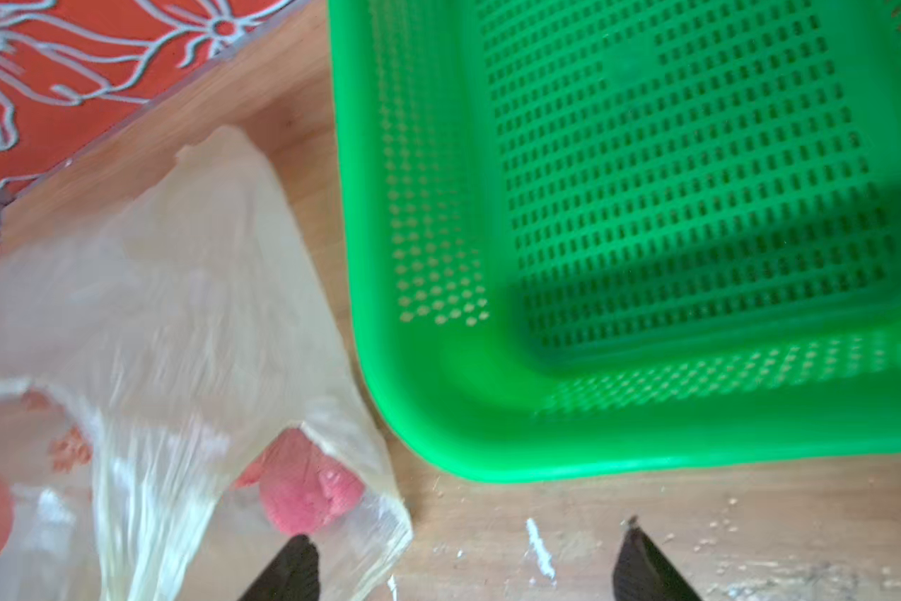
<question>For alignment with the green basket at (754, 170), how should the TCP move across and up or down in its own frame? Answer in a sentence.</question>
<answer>To center the green basket at (754, 170) on the tool axis, the gripper moves 13.8 cm to the right and 3.2 cm up.</answer>
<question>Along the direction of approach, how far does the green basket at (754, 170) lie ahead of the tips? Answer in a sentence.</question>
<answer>In the gripper's forward direction, the gap from the tips to the green basket at (754, 170) measures 17.1 cm.</answer>
